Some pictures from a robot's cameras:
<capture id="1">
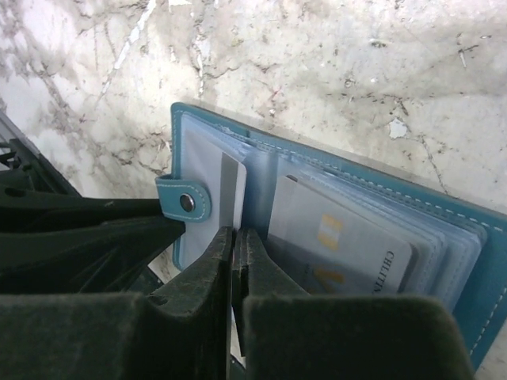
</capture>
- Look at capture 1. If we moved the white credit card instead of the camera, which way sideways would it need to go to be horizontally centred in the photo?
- left
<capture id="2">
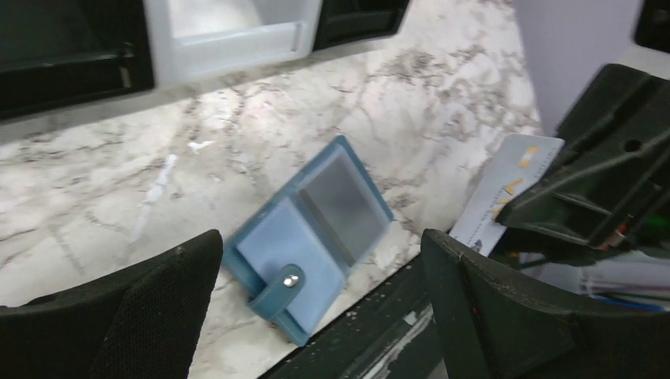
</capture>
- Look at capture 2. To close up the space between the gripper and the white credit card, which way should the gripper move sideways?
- right
